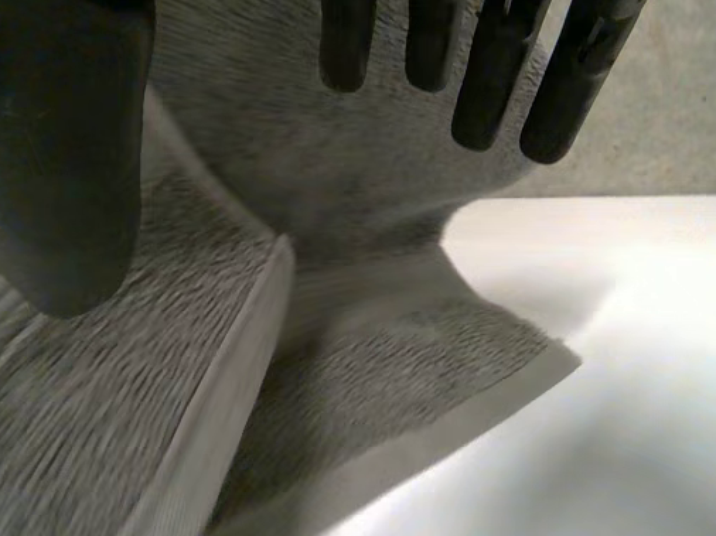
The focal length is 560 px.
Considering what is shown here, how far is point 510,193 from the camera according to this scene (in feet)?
2.14

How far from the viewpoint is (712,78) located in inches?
19.26

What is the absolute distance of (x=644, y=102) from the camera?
53.1 centimetres

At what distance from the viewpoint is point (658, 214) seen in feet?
1.63

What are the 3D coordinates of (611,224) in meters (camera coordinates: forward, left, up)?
(0.497, -0.224, 0.039)

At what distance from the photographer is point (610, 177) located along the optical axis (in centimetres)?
57.7

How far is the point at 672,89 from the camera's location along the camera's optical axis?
0.51 meters

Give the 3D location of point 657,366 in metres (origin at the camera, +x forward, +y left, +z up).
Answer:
(0.284, -0.149, -0.049)

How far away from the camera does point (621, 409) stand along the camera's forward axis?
26.1 centimetres

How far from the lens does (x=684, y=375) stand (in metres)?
0.27

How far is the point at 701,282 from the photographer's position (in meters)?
0.36
